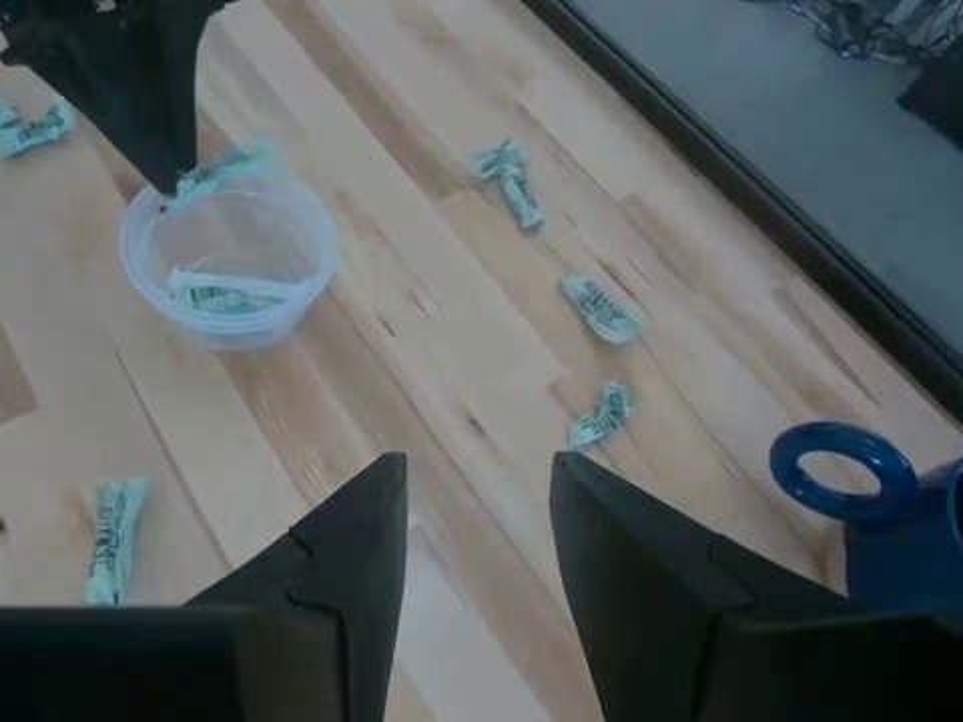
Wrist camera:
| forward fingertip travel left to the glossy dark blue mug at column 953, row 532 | 15 cm |
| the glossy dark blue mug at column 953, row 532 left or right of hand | right |
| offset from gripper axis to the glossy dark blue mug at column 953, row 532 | 23 cm to the right, 12 cm down |
